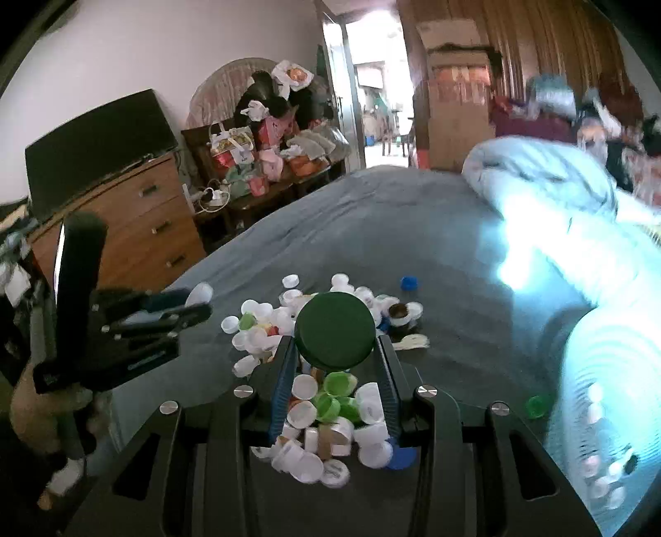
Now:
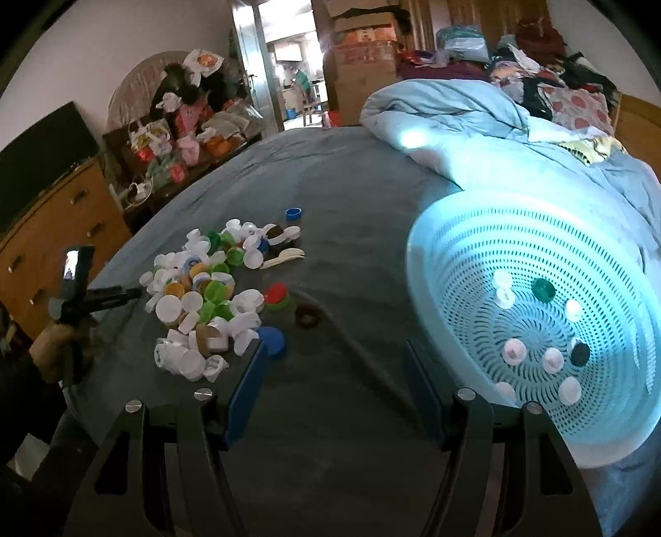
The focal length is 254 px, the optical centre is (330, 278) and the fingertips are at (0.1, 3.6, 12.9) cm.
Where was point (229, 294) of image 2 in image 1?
[351, 389]
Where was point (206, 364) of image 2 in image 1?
[324, 469]
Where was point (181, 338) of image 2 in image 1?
[294, 433]
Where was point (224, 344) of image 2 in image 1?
[348, 450]
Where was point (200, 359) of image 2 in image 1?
[318, 464]
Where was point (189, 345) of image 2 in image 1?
[305, 446]
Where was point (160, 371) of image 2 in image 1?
[258, 460]
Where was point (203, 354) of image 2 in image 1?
[322, 458]
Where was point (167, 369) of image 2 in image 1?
[271, 465]
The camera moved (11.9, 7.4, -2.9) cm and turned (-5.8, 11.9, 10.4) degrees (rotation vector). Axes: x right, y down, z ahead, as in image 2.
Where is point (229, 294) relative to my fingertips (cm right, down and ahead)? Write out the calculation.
Match in image 1: (351, 389)
Lens distortion: too large to triangulate
Estimated depth ≈ 30.8 cm
Right of the camera ≈ -12.8 cm
Down from the camera ≈ 2.0 cm
Offset = (right, down, depth) - fingertips = (-12.8, 2.0, 30.8) - (0.1, 3.6, 12.9) = (-12.9, -1.6, 17.9) cm
Would closing now pinch that exact spot? no
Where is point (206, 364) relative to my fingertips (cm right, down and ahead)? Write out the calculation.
Match in image 1: (324, 469)
Lens distortion: too large to triangulate
Estimated depth ≈ 24.1 cm
Right of the camera ≈ -13.4 cm
Down from the camera ≈ 9.3 cm
Offset = (right, down, depth) - fingertips = (-13.4, 9.3, 24.1) - (0.1, 3.6, 12.9) = (-13.5, 5.7, 11.2) cm
Would closing now pinch that exact spot? no
